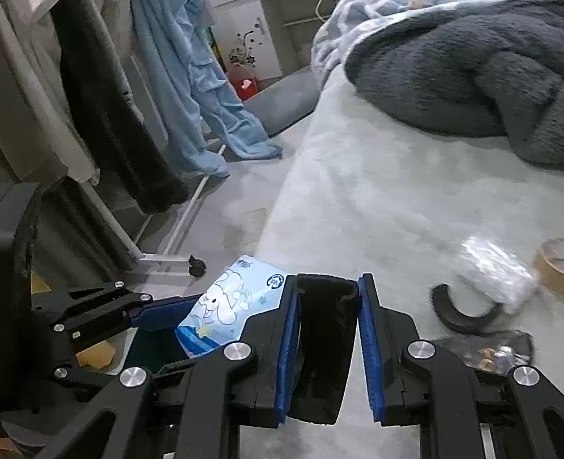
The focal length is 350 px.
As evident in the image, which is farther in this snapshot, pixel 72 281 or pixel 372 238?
pixel 72 281

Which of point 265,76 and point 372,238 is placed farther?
point 265,76

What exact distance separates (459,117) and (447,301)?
0.220 meters

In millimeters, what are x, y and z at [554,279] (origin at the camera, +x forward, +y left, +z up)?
(183, -184, -40)

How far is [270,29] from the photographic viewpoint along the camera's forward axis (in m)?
1.461

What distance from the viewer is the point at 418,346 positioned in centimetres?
7.7

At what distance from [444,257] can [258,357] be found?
214 millimetres

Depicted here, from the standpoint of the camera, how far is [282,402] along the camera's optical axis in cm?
6.9

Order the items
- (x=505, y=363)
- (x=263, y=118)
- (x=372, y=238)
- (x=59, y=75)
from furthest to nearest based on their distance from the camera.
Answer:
1. (x=263, y=118)
2. (x=59, y=75)
3. (x=372, y=238)
4. (x=505, y=363)

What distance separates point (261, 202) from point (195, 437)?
105.4 cm

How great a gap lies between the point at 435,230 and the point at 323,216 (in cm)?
11.0

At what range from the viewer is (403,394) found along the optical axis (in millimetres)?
67

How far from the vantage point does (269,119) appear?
1.360 meters

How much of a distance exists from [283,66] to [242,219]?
0.965m

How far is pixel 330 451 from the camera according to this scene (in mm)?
181

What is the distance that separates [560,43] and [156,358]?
2.358 feet

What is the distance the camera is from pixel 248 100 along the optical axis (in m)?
1.476

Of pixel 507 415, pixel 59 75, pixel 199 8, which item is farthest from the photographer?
pixel 199 8

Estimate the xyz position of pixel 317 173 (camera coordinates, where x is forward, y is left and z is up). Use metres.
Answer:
(0.385, -0.040, 0.062)

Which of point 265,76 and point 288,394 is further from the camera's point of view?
point 265,76

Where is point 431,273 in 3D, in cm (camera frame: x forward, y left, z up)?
(24.4, -11.2, -3.5)

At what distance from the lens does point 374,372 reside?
0.075 meters

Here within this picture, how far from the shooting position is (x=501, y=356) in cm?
16.8
